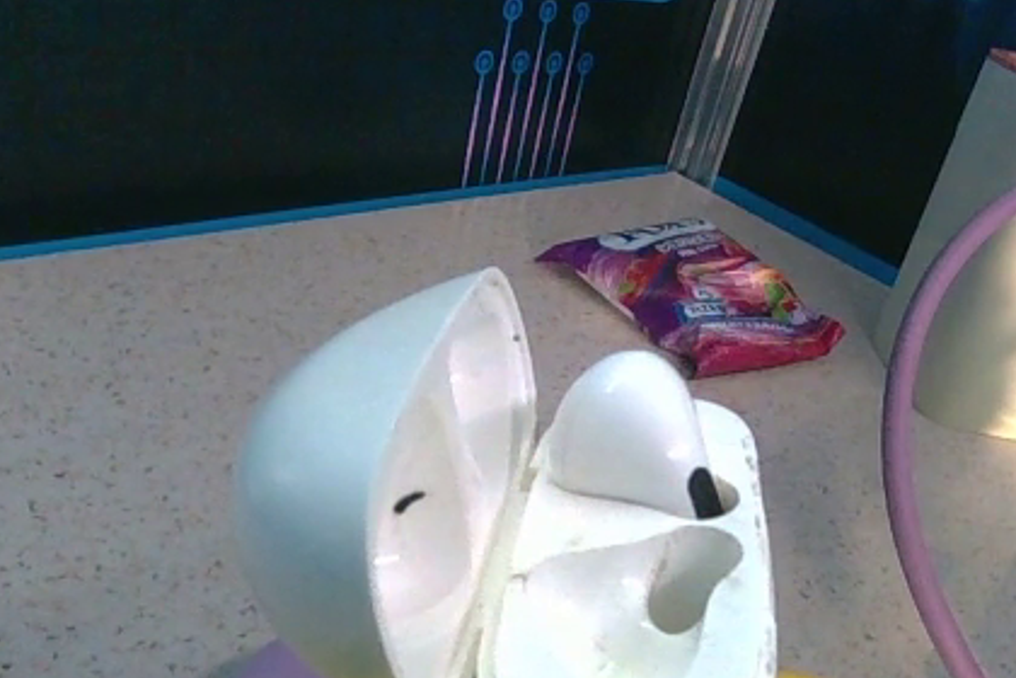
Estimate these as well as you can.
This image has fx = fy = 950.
which is smaller irl, the earbud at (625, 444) or the lid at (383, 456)
the earbud
The earbud doesn't move. Which way, right or left, does the lid need to travel in the image to reach it?
right
is the white charging case at (417, 558) left or right of the earbud in this picture?
left
